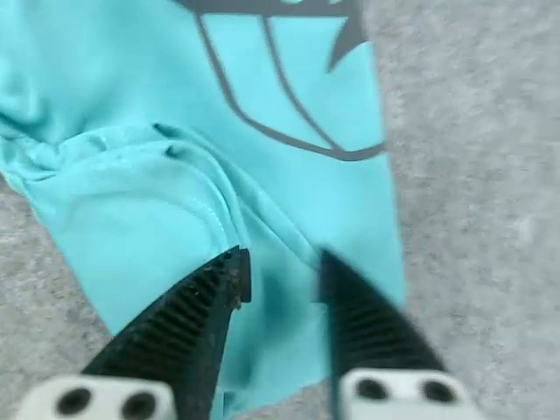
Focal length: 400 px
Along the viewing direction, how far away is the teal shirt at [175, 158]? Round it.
Its depth is about 0.14 meters.
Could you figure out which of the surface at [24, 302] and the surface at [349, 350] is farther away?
The surface at [24, 302] is the more distant one.
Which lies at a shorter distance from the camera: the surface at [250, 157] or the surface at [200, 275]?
Should be the surface at [200, 275].
